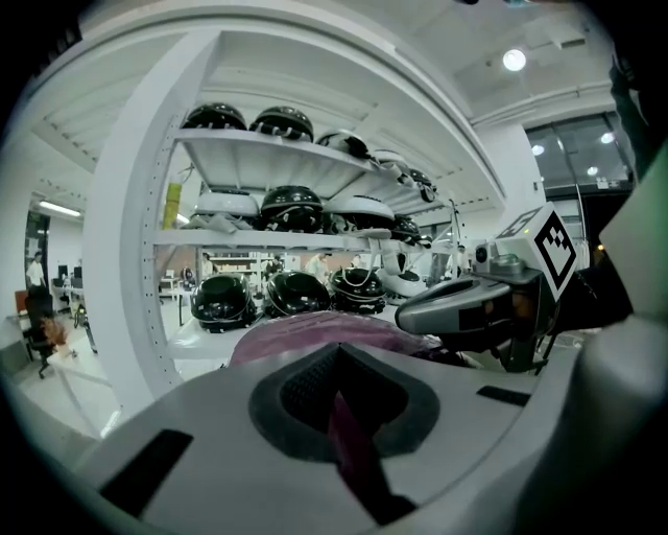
Estimate the distance from the camera to the point at <412, 312>.

The point at <412, 312> has a depth from the camera of 13.3 cm.

Estimate the distance from the camera to the point at <373, 137>.

The point at <373, 137> has a depth from the camera of 164.2 cm.

Estimate the distance from the camera to the point at <253, 164>.

The point at <253, 164> has a depth from the camera of 69.7 cm.

Estimate the distance from the camera to the point at <300, 168>.

The point at <300, 168> has a depth from the camera of 78.6 cm.

Estimate the distance from the camera to the point at <341, 177>.

The point at <341, 177> has a depth from the camera of 88.7 cm.

